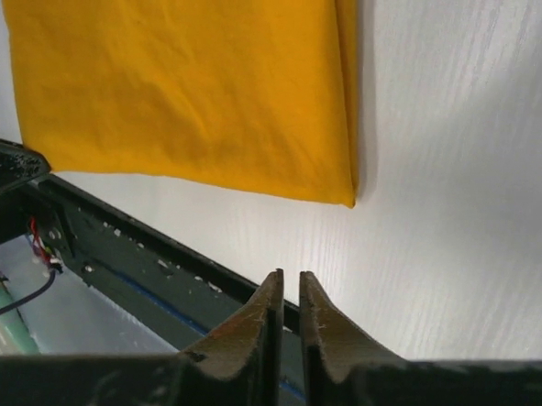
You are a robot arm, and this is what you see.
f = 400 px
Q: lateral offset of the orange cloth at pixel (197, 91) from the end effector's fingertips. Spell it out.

five centimetres to the left

